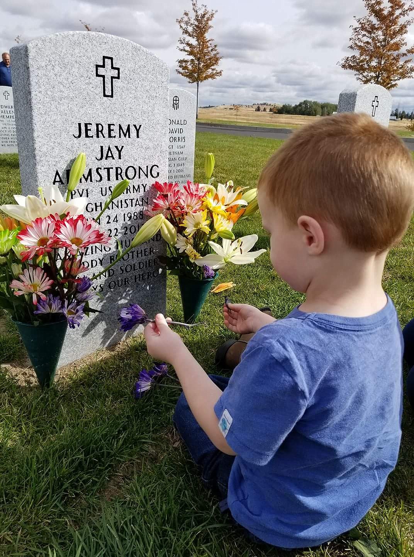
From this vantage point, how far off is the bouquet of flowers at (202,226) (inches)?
Approximately 54.7 inches

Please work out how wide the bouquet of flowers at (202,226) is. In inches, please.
Approximately 10.9 inches

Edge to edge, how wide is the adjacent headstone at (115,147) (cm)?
Approximately 31.3 centimeters

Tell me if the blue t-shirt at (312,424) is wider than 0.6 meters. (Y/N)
N

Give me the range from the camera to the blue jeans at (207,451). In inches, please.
Approximately 42.9 inches

